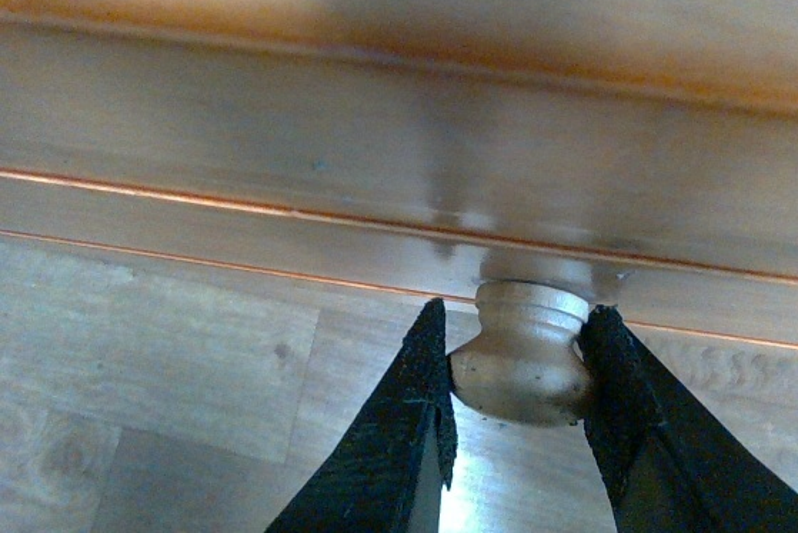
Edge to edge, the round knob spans two centimetres.
